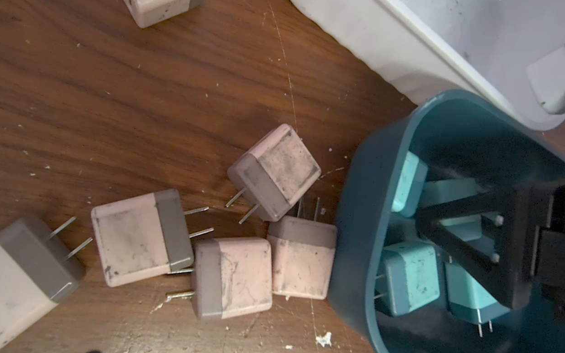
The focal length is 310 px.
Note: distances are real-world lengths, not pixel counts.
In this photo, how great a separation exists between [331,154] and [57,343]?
20.4cm

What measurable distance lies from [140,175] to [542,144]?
262 millimetres

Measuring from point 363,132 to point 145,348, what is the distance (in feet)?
0.676

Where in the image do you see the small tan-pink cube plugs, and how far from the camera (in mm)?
(142, 236), 152 mm

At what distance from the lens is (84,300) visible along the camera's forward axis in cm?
16.1

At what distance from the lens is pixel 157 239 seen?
155mm

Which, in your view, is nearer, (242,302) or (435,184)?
(242,302)

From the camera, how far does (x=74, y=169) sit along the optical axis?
161 millimetres

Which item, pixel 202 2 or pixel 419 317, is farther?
pixel 419 317

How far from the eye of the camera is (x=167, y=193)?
0.158 meters

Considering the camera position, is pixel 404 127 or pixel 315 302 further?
pixel 315 302

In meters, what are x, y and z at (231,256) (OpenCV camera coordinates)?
(-0.030, 0.043, 0.172)

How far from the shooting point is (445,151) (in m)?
0.258

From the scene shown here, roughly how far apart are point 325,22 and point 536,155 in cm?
17.0

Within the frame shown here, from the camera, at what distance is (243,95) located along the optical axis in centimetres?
20.6

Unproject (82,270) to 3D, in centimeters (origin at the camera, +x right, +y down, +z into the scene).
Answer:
(-10.9, 4.8, 15.5)

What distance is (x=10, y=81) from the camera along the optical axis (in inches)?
5.84

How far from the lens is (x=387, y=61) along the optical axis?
8.78 inches
